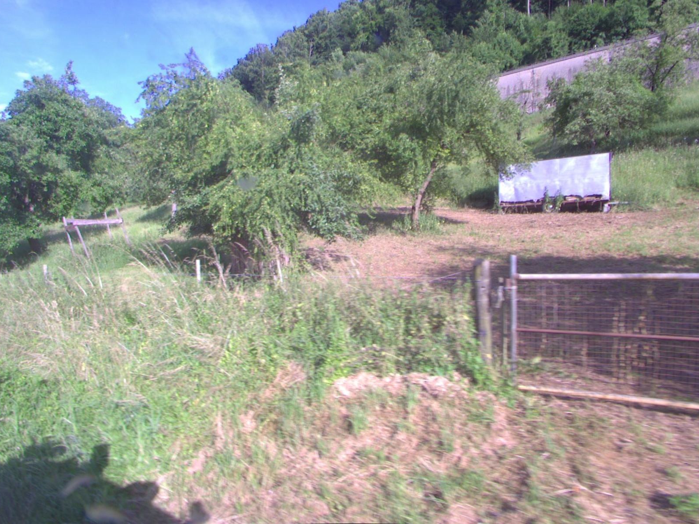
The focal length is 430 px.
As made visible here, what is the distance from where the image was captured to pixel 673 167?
72.9 ft

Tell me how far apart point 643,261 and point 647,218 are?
24.8ft

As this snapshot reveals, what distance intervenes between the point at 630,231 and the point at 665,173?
35.4ft

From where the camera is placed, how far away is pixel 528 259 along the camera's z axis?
12208 millimetres

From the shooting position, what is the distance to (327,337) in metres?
5.20

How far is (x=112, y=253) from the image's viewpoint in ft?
52.9

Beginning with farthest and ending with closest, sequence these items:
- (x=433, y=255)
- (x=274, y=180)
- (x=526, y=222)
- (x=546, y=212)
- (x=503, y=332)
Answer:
1. (x=546, y=212)
2. (x=526, y=222)
3. (x=433, y=255)
4. (x=274, y=180)
5. (x=503, y=332)

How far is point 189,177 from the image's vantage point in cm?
1043

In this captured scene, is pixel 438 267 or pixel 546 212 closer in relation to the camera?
pixel 438 267

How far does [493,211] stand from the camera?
2169cm

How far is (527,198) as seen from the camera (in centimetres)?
2083

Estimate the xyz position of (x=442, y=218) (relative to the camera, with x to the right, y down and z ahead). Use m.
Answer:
(4.54, -2.02, 20.94)

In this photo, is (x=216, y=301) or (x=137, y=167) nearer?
(x=216, y=301)

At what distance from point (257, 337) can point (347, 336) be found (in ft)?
3.52

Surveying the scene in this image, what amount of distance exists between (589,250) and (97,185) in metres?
22.3

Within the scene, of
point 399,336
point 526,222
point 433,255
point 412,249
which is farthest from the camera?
point 526,222

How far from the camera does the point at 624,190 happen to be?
20100 millimetres

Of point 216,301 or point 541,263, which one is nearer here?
point 216,301

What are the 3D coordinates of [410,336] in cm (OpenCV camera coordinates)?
(70, 81, 485)

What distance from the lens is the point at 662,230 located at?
1444 centimetres

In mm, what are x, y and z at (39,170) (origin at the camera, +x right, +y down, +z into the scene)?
(-13329, -3771, 18588)

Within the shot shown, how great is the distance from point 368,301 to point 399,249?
10.3 metres

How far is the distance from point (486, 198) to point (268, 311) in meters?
20.2
